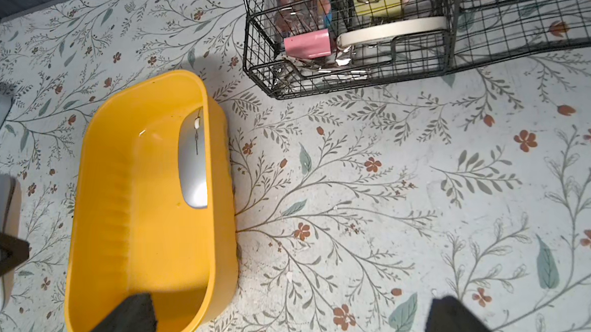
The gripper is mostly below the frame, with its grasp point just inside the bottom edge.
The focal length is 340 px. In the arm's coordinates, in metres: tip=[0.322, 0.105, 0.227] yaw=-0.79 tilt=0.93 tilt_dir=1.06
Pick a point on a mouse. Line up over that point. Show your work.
Mouse: pixel (192, 158)
Where the gripper would land: (387, 292)
Error right in the picture ≈ -0.191 m
Error up in the picture ≈ 0.121 m
Picture right, in the arm's axes = (cos(yaw), sin(yaw)) = (cos(-0.79), sin(-0.79)) = (0.704, -0.710)
Picture up, in the arm's axes = (-sin(yaw), cos(yaw)) = (0.710, 0.704)
Move = error right × picture right + error up × picture up = -0.191 × (0.704, -0.710) + 0.121 × (0.710, 0.704) = (-0.049, 0.221) m
New position = tip + move = (0.322, 0.105) + (-0.049, 0.221) = (0.273, 0.326) m
Length of the move = √((-0.049)² + 0.221²) = 0.226 m
Lined up already (within 0.02 m)? 0.226 ≥ 0.02, so no
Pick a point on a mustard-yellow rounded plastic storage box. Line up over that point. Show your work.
Mustard-yellow rounded plastic storage box: pixel (158, 246)
Where the gripper would land: (387, 292)
Error right in the picture ≈ -0.243 m
Error up in the picture ≈ 0.038 m
Picture right, in the arm's axes = (cos(yaw), sin(yaw)) = (cos(-0.79), sin(-0.79)) = (0.704, -0.710)
Picture up, in the arm's axes = (-sin(yaw), cos(yaw)) = (0.710, 0.704)
Move = error right × picture right + error up × picture up = -0.243 × (0.704, -0.710) + 0.038 × (0.710, 0.704) = (-0.144, 0.199) m
New position = tip + move = (0.322, 0.105) + (-0.144, 0.199) = (0.178, 0.304) m
Length of the move = √((-0.144)² + 0.199²) = 0.246 m
Lined up already (within 0.02 m)? 0.246 ≥ 0.02, so no
